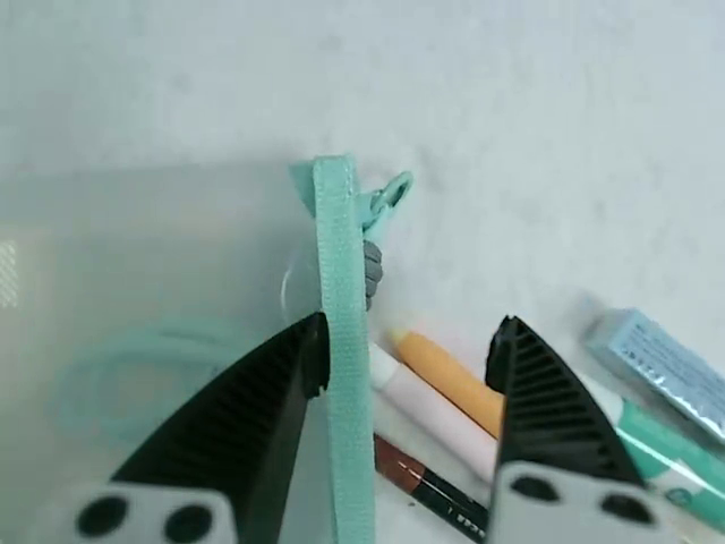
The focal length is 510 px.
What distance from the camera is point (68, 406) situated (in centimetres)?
17.5

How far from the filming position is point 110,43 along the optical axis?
21.2 cm

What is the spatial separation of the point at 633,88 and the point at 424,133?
0.265 feet

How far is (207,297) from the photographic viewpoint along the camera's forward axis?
0.596 ft

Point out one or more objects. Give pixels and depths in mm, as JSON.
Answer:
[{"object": "pens", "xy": [442, 375], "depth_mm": 174}]

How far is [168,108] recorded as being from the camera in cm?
20.4

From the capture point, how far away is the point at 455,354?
17.7 cm

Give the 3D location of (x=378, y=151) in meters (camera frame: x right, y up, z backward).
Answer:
(0.001, 0.046, -0.195)

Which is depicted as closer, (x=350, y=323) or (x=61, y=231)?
(x=350, y=323)

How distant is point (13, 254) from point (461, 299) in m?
0.170

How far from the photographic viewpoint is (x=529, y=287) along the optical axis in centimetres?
18.1

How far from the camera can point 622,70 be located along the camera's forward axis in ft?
0.643

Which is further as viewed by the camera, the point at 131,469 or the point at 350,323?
the point at 350,323

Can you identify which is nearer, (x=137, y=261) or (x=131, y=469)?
(x=131, y=469)

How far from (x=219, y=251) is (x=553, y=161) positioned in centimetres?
12.9

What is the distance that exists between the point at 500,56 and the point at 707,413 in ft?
0.484

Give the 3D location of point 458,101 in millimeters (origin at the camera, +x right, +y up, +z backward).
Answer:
(32, 66, -197)

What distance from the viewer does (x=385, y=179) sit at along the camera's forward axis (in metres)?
0.192
